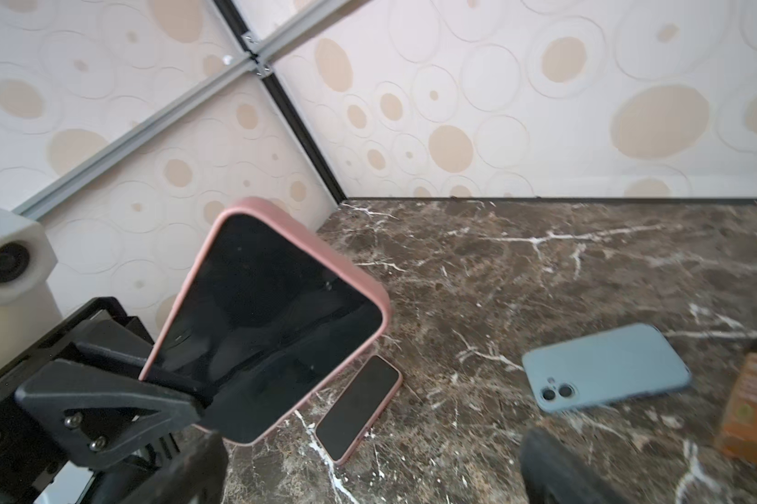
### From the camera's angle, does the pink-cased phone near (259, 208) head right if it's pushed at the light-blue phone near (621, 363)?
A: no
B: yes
B: yes

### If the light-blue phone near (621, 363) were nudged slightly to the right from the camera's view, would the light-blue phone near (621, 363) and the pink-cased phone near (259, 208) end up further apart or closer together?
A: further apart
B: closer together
A: further apart

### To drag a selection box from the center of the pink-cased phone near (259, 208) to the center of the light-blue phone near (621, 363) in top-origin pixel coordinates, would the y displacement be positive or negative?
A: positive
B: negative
A: positive

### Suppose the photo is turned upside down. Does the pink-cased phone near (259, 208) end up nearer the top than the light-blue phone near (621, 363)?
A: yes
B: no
B: no

